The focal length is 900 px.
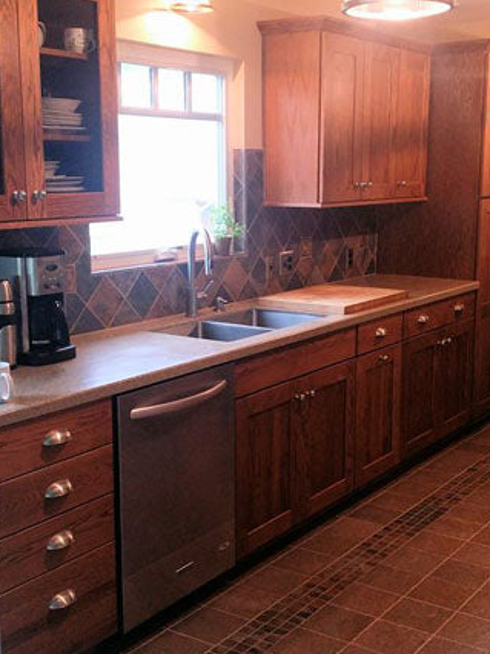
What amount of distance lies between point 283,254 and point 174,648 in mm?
2236

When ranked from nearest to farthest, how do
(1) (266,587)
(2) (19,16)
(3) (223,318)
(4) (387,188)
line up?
(2) (19,16) < (1) (266,587) < (3) (223,318) < (4) (387,188)

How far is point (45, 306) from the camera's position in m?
2.96

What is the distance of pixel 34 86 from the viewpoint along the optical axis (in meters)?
2.77

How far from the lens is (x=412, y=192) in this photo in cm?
500

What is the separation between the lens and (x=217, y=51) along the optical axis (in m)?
4.02

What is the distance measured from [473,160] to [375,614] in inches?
110

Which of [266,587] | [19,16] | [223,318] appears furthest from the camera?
[223,318]

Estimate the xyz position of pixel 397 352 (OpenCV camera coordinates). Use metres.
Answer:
(0.73, 0.12, 4.31)

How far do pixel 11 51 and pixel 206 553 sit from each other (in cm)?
177

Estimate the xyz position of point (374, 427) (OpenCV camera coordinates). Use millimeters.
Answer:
(601, 468, 4168)

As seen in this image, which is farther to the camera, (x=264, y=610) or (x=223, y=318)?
(x=223, y=318)

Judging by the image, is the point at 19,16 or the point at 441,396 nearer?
the point at 19,16

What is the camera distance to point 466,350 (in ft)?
16.5

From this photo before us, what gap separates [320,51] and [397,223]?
1.47 meters

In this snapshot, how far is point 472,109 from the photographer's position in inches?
194

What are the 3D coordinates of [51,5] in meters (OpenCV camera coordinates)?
(-0.62, -1.02, 2.86)

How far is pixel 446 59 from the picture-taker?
4991mm

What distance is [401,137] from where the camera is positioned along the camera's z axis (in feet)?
15.9

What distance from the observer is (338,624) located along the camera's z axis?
9.94ft

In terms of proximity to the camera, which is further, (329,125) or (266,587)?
(329,125)

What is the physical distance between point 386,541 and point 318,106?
1.98 meters

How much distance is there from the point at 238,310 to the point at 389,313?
714 millimetres
